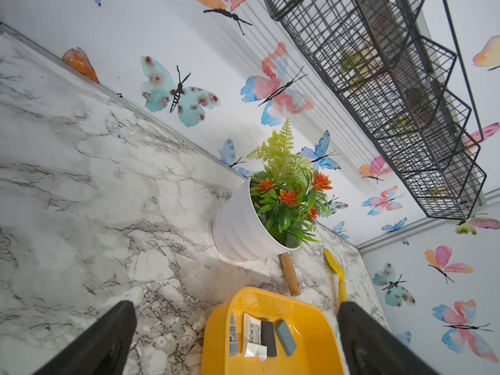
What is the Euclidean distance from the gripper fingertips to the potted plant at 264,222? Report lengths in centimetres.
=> 22.5 cm
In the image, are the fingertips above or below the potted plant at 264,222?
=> below
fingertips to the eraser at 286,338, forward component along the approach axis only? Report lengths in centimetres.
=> 15.2 cm
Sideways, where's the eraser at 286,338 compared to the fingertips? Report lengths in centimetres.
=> 8.6 cm to the right
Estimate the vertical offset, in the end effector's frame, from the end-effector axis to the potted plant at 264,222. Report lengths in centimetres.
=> 9.6 cm down
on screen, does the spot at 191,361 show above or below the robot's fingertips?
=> below
